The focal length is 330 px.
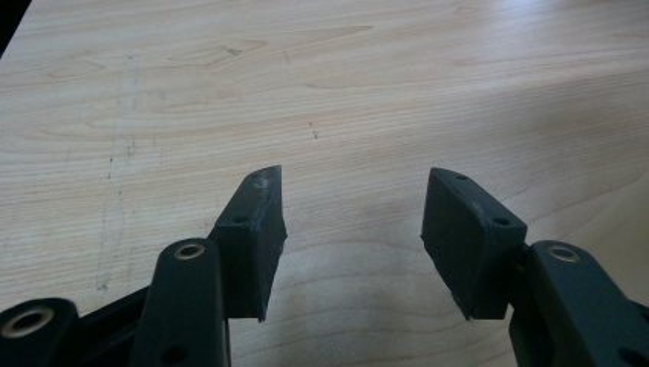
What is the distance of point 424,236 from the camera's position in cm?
12.8

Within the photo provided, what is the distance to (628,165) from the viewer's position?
0.15m

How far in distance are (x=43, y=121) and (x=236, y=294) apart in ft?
0.56

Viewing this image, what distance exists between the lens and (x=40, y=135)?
168 millimetres

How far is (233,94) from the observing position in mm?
186

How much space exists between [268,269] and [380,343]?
0.05m

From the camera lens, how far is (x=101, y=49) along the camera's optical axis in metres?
0.21

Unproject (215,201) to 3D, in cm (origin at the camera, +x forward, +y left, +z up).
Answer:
(14.4, 4.8, -0.7)

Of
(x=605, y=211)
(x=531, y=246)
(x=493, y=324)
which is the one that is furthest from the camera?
(x=605, y=211)

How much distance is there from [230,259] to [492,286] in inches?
2.39

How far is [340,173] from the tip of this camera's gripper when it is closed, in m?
0.04

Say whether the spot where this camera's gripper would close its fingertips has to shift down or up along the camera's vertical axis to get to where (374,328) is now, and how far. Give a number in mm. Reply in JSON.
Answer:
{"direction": "down", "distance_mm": 42}

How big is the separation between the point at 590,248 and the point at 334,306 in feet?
0.34

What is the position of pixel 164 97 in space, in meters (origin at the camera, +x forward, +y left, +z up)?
(0.185, 0.089, 0.049)

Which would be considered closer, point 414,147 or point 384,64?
point 414,147

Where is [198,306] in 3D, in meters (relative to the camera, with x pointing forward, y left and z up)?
(0.055, 0.021, -0.020)

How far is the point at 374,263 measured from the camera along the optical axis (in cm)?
12.7

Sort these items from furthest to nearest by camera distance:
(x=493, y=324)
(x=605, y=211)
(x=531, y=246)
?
(x=605, y=211), (x=493, y=324), (x=531, y=246)

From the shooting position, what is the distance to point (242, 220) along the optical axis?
77 mm

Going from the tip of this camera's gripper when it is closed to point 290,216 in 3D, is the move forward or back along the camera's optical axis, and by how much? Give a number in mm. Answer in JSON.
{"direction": "forward", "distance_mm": 26}

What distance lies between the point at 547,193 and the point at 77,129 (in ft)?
0.75

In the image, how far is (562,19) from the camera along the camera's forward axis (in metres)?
0.23

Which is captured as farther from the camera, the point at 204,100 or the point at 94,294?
the point at 204,100

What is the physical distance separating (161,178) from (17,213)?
60 millimetres

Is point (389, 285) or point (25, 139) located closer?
point (389, 285)

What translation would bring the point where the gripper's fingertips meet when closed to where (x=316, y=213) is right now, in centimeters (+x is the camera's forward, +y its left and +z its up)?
(2.7, 1.3, -0.5)

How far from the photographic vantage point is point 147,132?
16.9 centimetres
